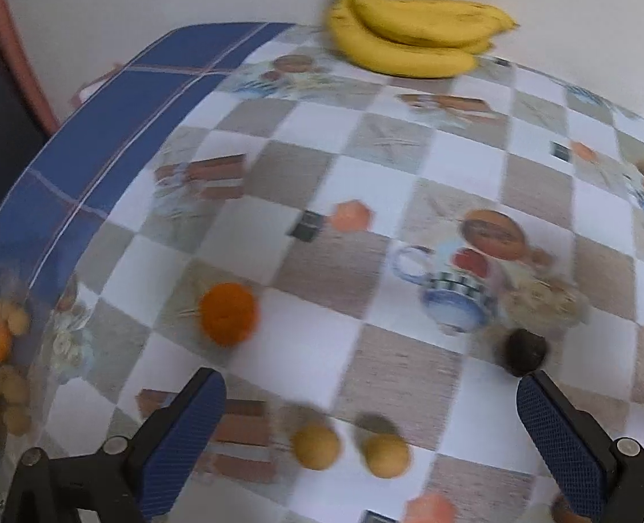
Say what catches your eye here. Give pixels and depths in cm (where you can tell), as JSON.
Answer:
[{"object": "checkered tablecloth", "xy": [391, 186], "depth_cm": 25.6}, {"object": "table", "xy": [397, 363], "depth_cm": 19.6}, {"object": "pink strip", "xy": [14, 43]}]

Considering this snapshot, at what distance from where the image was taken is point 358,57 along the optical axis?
330mm

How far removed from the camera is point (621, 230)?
0.22 meters

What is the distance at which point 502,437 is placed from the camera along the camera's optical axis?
0.17m

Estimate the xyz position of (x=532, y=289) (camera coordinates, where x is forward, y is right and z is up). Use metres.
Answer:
(0.205, 0.140, -0.019)

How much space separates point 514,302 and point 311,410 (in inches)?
5.72

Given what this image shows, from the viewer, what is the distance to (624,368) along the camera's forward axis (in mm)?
167

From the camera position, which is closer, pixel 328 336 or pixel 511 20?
pixel 328 336

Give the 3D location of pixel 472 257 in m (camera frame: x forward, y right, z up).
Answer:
(0.222, 0.101, 0.003)

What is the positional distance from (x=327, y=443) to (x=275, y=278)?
0.11m

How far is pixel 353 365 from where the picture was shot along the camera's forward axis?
19.9cm

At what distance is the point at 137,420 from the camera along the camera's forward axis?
192 mm

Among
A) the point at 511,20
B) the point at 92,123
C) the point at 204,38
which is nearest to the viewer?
the point at 511,20

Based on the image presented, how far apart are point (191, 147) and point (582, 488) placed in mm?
354

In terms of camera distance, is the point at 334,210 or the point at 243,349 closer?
the point at 243,349

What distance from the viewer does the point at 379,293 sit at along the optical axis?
0.715 ft

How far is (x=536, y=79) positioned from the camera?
32.3cm

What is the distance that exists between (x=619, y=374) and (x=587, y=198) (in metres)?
0.15
